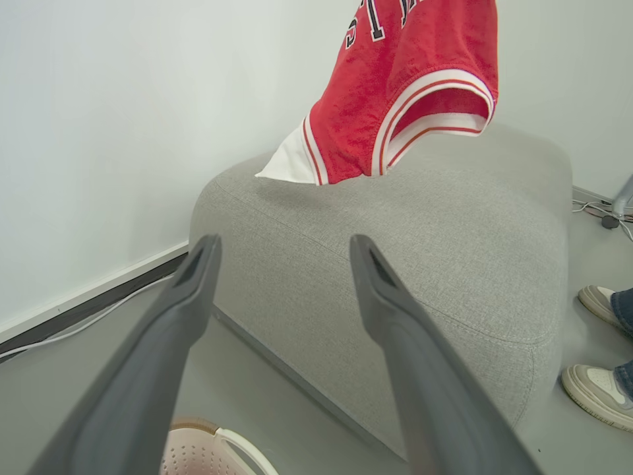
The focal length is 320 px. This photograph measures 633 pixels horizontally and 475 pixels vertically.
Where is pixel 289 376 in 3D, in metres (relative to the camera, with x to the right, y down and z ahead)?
(-0.042, 0.219, 0.510)

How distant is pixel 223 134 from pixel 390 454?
2.083 ft

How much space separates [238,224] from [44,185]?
28.7 centimetres

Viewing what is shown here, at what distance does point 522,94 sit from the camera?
1.411 metres

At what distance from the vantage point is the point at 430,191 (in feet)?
1.636

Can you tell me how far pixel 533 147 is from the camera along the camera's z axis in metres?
0.854

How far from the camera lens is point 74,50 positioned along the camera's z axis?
1.201ft

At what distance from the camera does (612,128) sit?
1.359m

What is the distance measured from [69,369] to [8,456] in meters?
0.135

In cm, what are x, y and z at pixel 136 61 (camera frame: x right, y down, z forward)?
(-26.8, -26.4, 43.8)

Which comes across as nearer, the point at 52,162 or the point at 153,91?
the point at 52,162

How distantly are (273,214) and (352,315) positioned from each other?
0.164m

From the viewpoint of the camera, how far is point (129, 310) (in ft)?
1.930

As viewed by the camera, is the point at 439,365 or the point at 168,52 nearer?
the point at 439,365

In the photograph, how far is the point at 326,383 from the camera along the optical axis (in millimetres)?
433

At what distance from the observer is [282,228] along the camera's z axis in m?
0.421

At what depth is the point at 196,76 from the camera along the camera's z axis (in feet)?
1.760

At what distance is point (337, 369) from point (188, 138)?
47.6 centimetres

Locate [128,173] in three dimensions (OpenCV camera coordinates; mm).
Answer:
(-321, -110, 512)

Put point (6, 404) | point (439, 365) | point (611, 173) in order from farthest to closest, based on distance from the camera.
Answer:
1. point (611, 173)
2. point (6, 404)
3. point (439, 365)

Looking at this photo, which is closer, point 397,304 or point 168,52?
point 397,304

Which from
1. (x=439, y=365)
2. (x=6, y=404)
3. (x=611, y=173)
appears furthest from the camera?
(x=611, y=173)

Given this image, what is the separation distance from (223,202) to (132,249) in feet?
0.873
